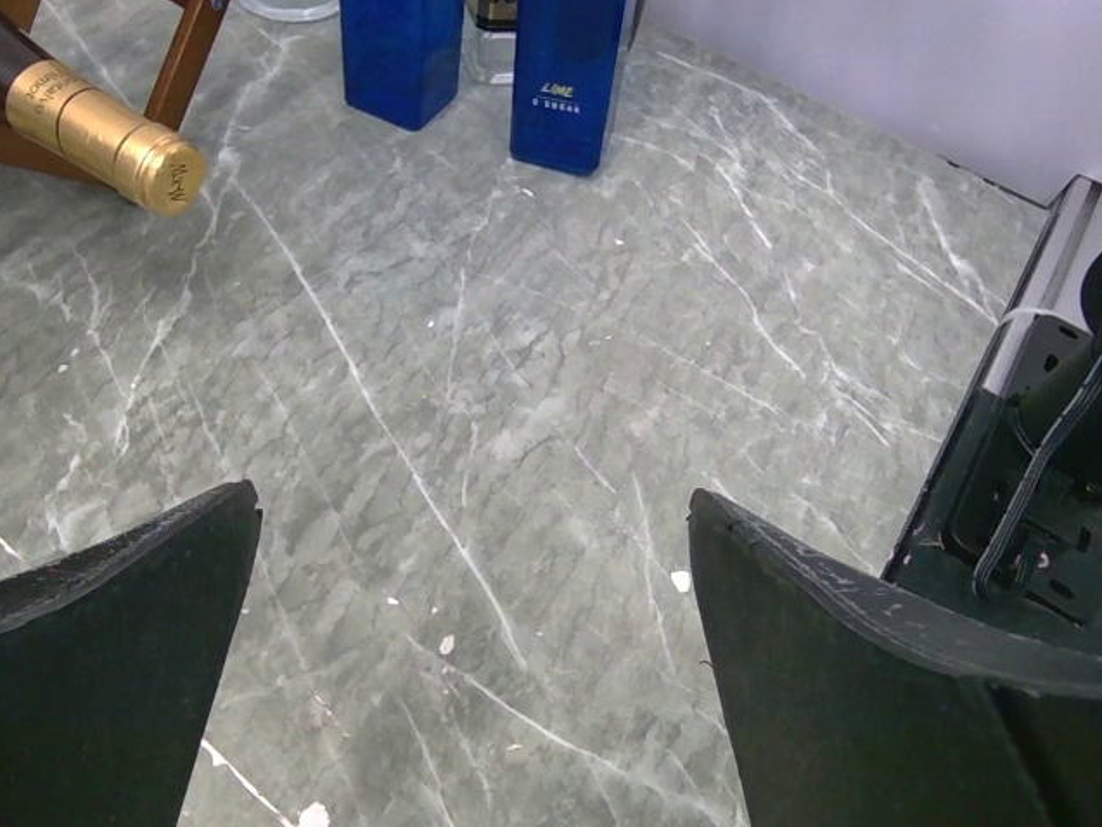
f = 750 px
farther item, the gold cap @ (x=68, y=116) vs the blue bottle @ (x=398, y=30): blue bottle
